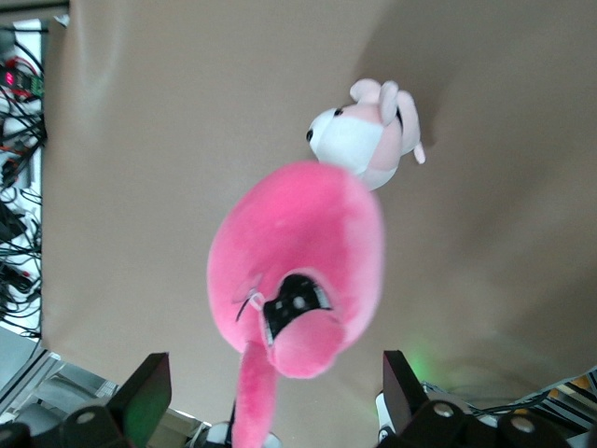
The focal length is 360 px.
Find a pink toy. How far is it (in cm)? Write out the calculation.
Position in the image: (295, 265)
Edge pixels: (210, 304), (377, 304)
Size in the image = 377 - 210 = 167 px
Physical size: about 16.3 cm
Distance from the camera = focal length * physical size / size in the image = 360 * 16.3 / 167 = 35.1 cm
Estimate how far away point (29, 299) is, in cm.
105.8
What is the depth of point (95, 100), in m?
0.628
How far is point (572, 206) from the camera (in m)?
0.557
